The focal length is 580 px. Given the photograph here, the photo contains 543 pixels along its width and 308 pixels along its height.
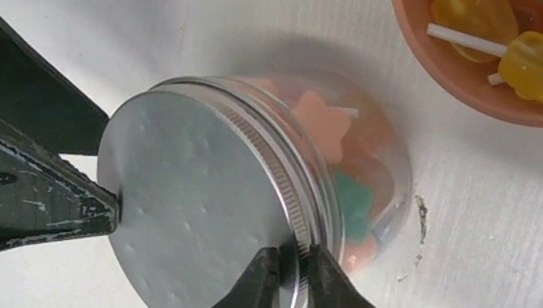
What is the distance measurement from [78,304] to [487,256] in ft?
0.835

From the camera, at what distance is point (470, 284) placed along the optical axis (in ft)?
0.633

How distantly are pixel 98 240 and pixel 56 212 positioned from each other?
15.4 centimetres

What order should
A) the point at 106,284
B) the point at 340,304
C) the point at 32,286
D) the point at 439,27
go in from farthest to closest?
1. the point at 32,286
2. the point at 106,284
3. the point at 439,27
4. the point at 340,304

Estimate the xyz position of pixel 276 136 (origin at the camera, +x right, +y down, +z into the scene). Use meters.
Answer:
(0.002, -0.004, 0.151)

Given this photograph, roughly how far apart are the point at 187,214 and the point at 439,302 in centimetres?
9.9

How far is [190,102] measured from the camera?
156mm

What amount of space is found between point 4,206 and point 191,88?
0.063 m

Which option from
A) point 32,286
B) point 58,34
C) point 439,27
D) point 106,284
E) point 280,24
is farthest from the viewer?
point 32,286

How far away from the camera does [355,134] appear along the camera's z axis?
17.8 centimetres

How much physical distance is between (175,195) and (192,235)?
1.2 cm

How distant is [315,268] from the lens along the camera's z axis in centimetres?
12.5

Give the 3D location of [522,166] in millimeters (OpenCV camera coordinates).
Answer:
(77, 4, 174)

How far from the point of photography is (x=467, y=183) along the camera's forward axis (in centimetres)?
18.5

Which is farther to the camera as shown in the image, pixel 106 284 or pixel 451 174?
pixel 106 284

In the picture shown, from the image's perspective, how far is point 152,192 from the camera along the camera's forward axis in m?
0.170

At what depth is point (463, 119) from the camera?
0.181 meters

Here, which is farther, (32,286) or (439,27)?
(32,286)

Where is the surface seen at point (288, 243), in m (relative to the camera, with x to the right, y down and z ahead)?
(0.005, 0.023, 0.145)

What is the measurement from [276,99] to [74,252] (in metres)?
0.217

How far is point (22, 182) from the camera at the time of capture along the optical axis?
16.3 centimetres

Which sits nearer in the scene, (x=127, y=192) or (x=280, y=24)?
(x=127, y=192)

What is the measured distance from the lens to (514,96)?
0.134m
